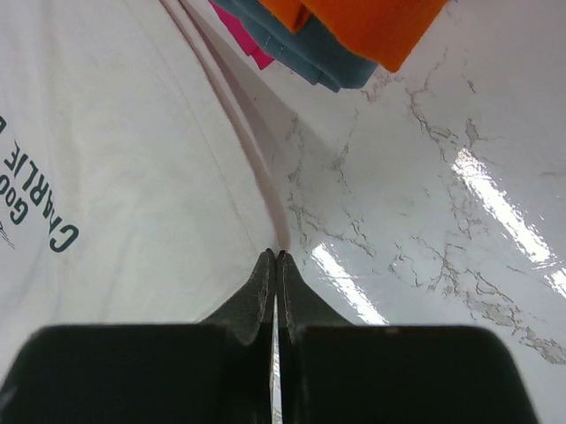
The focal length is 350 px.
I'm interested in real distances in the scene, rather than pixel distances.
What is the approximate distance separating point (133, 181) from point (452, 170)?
207mm

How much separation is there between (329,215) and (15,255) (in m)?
0.311

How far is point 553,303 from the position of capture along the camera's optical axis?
17.1 centimetres

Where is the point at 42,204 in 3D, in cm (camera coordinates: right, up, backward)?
(-20.3, 0.7, -29.1)

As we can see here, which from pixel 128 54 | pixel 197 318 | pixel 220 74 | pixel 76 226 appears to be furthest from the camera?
pixel 76 226

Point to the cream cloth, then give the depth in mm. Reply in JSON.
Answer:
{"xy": [133, 159], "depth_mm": 244}

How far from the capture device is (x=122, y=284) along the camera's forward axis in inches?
10.78

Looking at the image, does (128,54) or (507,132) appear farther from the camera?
(128,54)

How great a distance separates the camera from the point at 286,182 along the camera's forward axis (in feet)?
0.688

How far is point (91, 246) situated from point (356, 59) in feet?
0.838

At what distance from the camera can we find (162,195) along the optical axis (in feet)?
0.790

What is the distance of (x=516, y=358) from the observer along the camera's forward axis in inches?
7.19

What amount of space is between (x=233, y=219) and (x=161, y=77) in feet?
0.334

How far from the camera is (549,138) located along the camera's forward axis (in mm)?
158

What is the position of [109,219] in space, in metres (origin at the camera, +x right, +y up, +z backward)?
(-0.132, -0.005, -0.264)

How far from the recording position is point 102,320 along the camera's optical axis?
29.4cm

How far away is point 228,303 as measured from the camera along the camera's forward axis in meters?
0.092

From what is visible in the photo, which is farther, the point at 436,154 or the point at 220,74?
the point at 220,74
